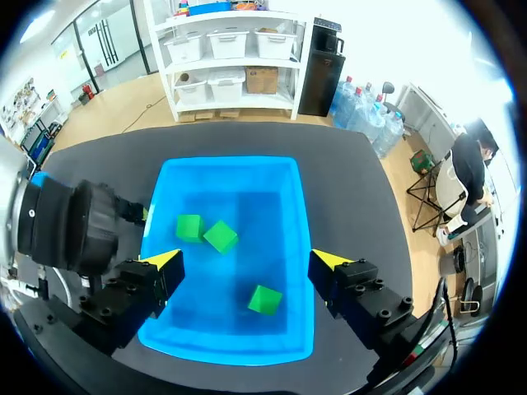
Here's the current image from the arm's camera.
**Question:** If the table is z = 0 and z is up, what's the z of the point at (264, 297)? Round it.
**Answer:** It's 4 cm up.

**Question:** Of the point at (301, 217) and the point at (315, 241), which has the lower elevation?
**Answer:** It's the point at (315, 241).

